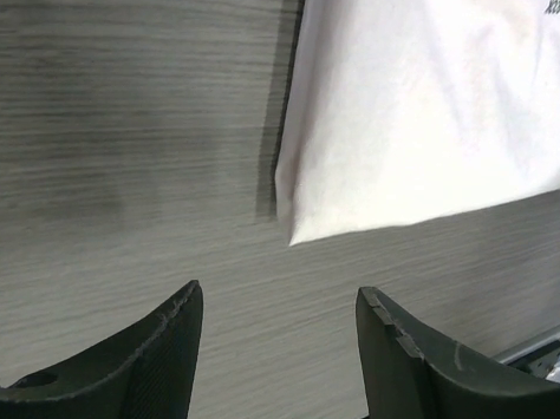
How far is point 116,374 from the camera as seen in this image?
0.075m

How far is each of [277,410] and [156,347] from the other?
0.210 meters

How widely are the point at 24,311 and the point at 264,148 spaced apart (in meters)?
0.104

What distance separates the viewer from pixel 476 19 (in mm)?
176

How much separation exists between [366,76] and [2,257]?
0.134m

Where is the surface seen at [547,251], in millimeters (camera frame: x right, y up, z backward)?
(225, -36, -380)

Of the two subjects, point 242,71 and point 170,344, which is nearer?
point 170,344

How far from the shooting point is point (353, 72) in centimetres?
15.9

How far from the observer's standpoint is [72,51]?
0.132 m

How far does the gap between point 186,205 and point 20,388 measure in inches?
4.37

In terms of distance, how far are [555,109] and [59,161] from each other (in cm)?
22.6

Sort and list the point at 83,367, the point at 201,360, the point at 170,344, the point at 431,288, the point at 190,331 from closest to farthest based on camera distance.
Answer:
the point at 83,367, the point at 170,344, the point at 190,331, the point at 201,360, the point at 431,288

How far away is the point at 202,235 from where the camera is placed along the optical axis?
0.186m

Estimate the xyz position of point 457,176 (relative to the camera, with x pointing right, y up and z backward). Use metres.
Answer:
(0.082, 0.015, -0.211)

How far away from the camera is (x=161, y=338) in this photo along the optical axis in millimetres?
97

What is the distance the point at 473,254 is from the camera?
0.312 metres

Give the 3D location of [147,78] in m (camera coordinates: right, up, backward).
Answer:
(-0.041, 0.040, -0.146)

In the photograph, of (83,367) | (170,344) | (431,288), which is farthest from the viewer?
(431,288)

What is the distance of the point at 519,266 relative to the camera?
363 mm

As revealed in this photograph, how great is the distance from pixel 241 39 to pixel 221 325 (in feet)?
0.415

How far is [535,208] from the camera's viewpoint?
32.9cm

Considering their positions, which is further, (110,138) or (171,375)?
(110,138)

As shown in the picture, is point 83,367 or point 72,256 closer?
point 83,367
